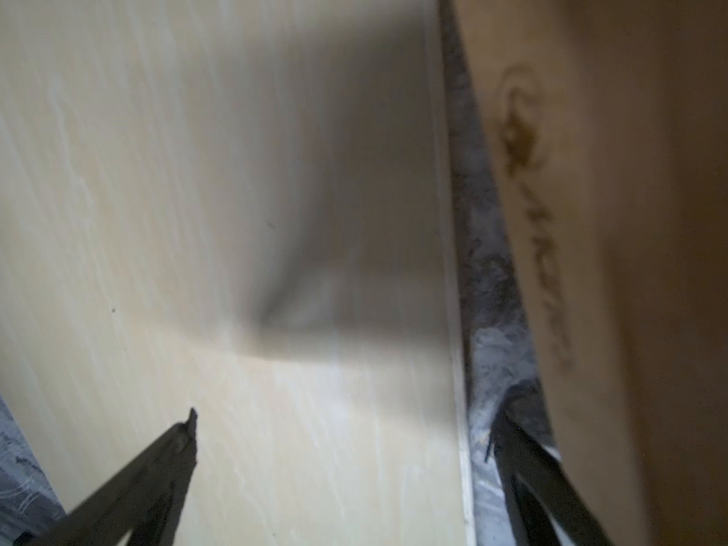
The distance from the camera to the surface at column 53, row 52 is 10.4 centimetres.
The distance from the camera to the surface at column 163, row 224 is 11.5 centimetres.
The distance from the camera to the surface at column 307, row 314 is 11.1 centimetres.
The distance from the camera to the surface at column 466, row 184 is 8.4 centimetres.
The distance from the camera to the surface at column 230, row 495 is 15.9 centimetres.
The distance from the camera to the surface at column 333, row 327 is 11.0 centimetres.
